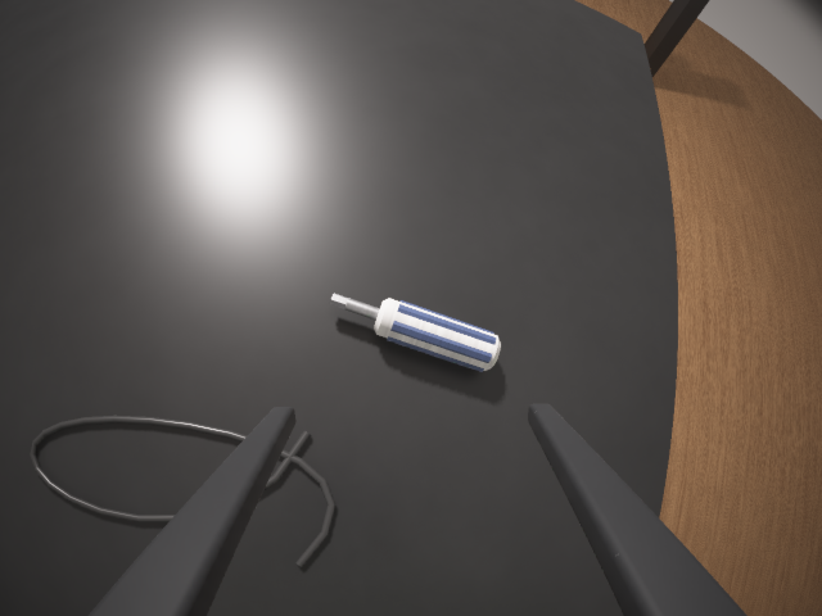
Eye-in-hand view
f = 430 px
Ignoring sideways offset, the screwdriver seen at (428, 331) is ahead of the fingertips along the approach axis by 141 mm.
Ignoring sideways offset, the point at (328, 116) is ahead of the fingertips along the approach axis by 258 mm.
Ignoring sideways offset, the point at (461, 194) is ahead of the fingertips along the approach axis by 233 mm.
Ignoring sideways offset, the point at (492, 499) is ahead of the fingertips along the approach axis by 109 mm.
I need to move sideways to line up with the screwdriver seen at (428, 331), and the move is 11 mm right.
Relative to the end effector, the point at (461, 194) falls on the right.
